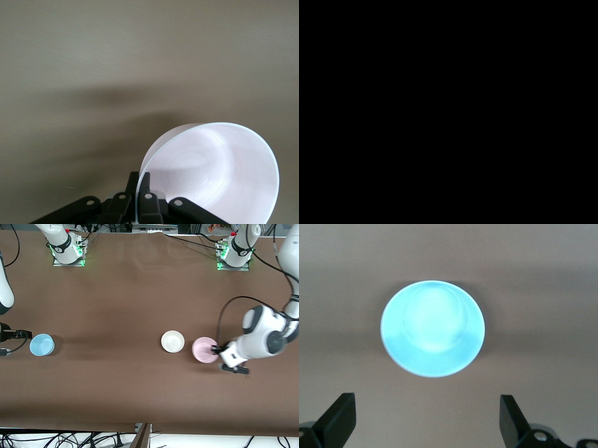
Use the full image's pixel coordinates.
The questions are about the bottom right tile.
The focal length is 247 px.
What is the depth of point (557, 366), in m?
0.337
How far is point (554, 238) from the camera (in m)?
0.293
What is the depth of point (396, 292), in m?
0.315
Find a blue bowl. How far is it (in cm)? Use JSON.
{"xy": [432, 327], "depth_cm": 32.6}
